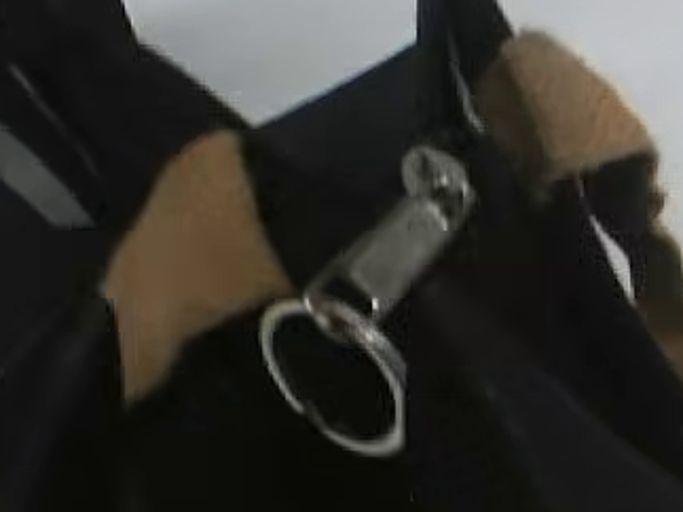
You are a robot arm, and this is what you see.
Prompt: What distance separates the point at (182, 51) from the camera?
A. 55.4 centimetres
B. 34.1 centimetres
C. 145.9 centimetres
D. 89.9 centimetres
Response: B.

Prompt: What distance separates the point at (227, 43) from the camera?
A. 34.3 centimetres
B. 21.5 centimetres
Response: A.

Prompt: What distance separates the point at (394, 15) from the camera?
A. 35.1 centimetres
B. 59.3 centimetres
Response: A.

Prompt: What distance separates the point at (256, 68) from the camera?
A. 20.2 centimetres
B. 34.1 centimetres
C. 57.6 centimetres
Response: B.

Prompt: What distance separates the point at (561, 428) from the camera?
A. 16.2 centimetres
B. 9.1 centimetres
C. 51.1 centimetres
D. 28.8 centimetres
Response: B.

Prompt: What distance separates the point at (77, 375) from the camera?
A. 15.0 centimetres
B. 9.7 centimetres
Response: B.

